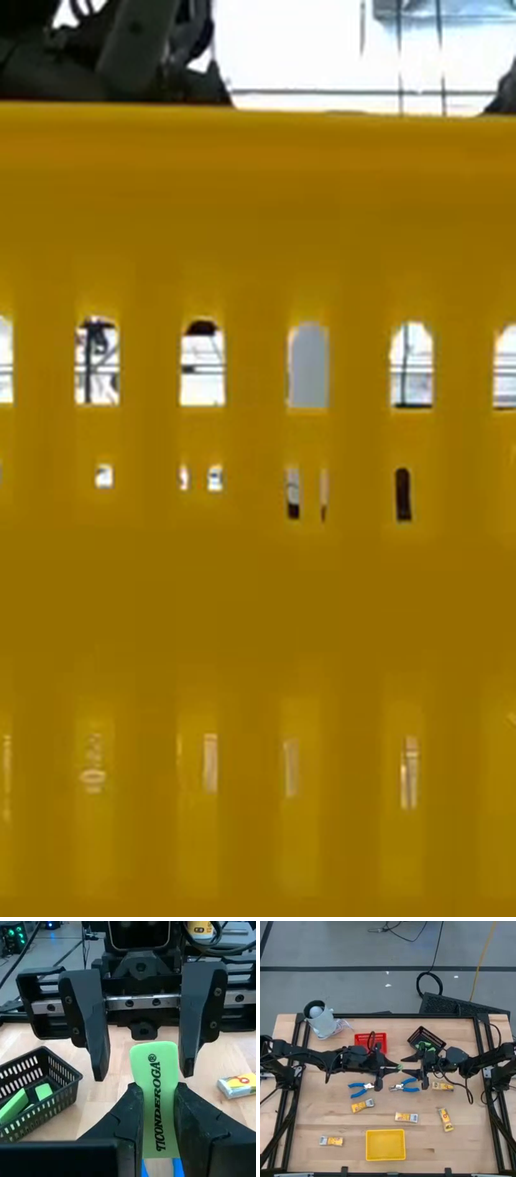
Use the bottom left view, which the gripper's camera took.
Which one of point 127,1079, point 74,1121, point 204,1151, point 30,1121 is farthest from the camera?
point 127,1079

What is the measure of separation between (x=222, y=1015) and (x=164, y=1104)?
11.4 centimetres

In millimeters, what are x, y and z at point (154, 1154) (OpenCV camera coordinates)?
(12, 48, 103)

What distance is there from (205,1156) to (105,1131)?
0.03m

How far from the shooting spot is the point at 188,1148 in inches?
3.07

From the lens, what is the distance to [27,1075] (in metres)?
0.38

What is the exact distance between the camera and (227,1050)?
452mm

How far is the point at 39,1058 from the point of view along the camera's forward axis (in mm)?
382

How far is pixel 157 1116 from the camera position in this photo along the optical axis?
101 mm

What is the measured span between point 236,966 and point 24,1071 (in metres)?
0.33

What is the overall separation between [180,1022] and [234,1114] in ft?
0.82

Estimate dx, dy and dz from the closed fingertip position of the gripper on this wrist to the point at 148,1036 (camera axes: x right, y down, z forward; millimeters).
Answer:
(3, -31, 78)

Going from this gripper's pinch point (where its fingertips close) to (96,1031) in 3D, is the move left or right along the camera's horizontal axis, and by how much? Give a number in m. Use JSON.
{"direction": "left", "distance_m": 0.032}

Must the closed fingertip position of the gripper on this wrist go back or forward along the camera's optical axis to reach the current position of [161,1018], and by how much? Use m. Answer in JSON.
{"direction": "forward", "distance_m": 0.069}

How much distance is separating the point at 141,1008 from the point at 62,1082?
0.24 m

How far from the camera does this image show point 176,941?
6.78 inches

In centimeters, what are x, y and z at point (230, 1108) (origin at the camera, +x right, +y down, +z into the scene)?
(15.3, 8.8, 33.6)

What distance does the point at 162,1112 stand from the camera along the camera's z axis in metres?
0.10

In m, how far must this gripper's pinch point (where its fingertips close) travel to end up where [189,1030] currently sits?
0.05

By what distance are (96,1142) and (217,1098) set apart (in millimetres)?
353

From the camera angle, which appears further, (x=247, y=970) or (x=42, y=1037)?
(x=42, y=1037)

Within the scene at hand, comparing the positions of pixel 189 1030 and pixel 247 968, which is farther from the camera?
pixel 247 968

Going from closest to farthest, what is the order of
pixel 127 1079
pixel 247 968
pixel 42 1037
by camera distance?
pixel 247 968, pixel 42 1037, pixel 127 1079

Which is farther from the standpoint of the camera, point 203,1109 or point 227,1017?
point 227,1017

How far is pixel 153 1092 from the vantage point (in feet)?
0.33

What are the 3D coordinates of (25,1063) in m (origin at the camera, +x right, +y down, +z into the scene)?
(-0.163, 0.023, 0.369)

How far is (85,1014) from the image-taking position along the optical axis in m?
0.15
